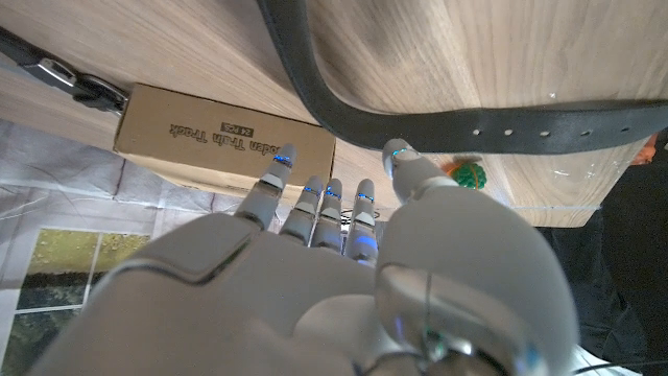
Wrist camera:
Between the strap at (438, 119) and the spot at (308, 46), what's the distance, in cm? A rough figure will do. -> I get 13 centimeters.
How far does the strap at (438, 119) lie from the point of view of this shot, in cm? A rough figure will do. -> 21 centimeters or so.
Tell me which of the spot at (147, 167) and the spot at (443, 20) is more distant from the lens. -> The farther one is the spot at (147, 167).
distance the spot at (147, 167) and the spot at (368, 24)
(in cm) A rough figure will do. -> About 26 centimeters, straight-line.
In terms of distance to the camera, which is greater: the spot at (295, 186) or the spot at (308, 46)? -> Probably the spot at (295, 186).
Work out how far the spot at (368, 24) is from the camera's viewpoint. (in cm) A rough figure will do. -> About 14 centimeters from the camera.
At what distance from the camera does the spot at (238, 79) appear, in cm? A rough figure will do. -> It's 20 centimeters away.
